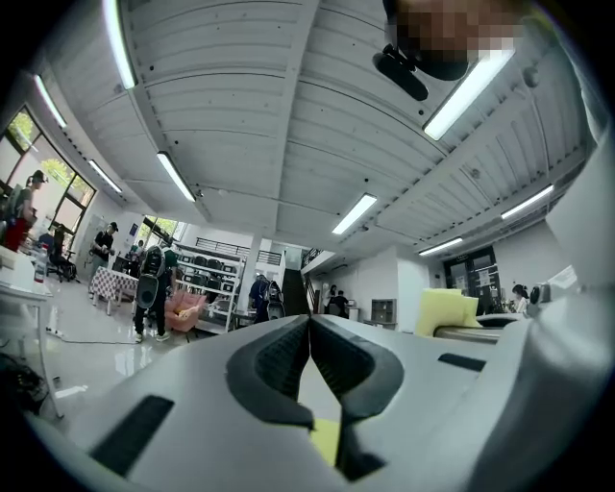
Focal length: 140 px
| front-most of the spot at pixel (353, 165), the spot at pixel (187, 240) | the spot at pixel (353, 165) |
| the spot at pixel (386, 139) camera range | 1.3 meters |
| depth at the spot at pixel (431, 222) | 2.5 meters |
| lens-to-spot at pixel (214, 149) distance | 1.6 meters |
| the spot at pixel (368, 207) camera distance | 1.9 meters |
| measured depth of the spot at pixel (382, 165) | 1.6 meters |
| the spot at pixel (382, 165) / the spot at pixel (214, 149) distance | 2.3 meters |
